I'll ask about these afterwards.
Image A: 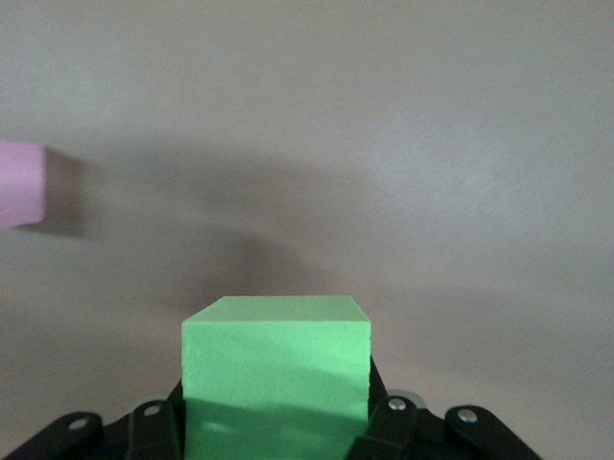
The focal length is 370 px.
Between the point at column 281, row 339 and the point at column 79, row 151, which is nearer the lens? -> The point at column 281, row 339
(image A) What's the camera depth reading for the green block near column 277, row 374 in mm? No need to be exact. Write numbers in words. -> One hundred eleven millimetres
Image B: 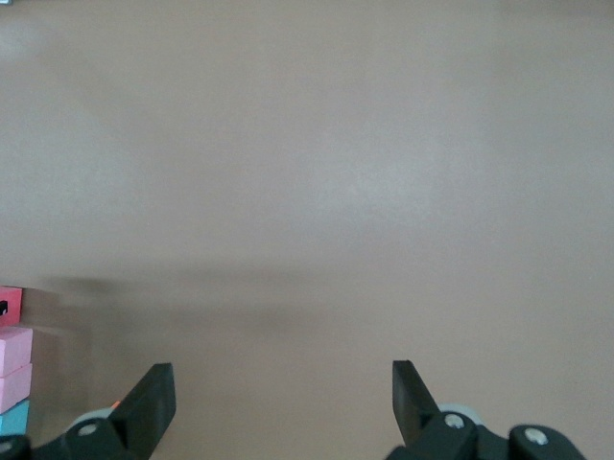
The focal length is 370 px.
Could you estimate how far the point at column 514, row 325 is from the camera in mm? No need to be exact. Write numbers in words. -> Six hundred forty-three millimetres
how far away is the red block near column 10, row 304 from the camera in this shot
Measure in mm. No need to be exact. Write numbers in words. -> Six hundred thirty-nine millimetres
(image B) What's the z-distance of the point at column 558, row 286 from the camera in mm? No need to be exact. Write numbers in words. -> Six hundred thirty-eight millimetres
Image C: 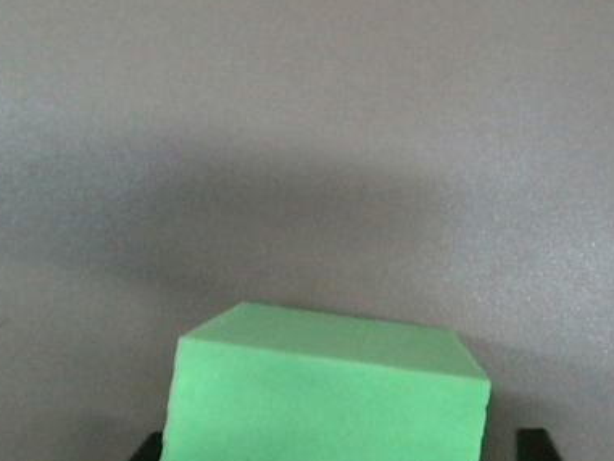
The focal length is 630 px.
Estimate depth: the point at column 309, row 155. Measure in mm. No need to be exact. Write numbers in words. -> One hundred eighty-one millimetres
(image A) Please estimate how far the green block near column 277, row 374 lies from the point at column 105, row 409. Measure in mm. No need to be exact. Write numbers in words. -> Three hundred seven millimetres
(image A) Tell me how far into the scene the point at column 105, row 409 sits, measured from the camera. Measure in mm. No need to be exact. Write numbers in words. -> Three hundred thirty-three millimetres
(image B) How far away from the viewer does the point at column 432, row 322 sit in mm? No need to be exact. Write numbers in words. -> Six hundred forty-eight millimetres
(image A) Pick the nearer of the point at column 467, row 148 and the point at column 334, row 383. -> The point at column 334, row 383
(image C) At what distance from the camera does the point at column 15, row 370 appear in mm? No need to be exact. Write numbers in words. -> One hundred ninety-two millimetres
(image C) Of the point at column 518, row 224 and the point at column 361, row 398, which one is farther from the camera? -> The point at column 518, row 224
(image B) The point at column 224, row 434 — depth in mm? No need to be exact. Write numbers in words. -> Six hundred sixty-nine millimetres
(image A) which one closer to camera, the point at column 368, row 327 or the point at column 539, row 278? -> The point at column 368, row 327
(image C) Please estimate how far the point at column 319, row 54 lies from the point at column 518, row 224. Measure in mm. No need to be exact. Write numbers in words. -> Seventy-six millimetres
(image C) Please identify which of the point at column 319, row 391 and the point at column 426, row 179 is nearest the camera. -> The point at column 319, row 391
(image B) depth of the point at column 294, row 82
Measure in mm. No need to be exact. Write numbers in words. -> Six hundred thirty-six millimetres
